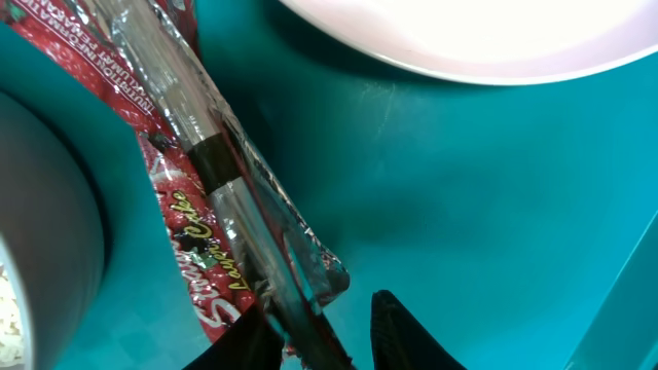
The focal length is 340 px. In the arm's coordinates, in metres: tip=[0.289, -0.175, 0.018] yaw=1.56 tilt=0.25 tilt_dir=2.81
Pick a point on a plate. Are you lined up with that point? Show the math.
Plate: at (476, 41)
Spot straight below the gripper: (327, 304)
Offset right in the picture ≈ 0.041 m
Offset up in the picture ≈ 0.072 m
Picture right, in the arm's axes = (cos(yaw), sin(yaw)) = (cos(1.56), sin(1.56)) = (0.011, 1.000)
Picture up, in the arm's axes = (-sin(yaw), cos(yaw)) = (-1.000, 0.011)
Move = offset right * picture right + offset up * picture up = 0.041 * (0.011, 1.000) + 0.072 * (-1.000, 0.011) = (-0.072, 0.042) m
Target = tip + move = (0.289, -0.175) + (-0.072, 0.042) = (0.217, -0.133) m
Length of the move = sqrt((-0.072)^2 + 0.042^2) = 0.083 m
Lined up (within 0.02 m)? 0.083 >= 0.02, so no
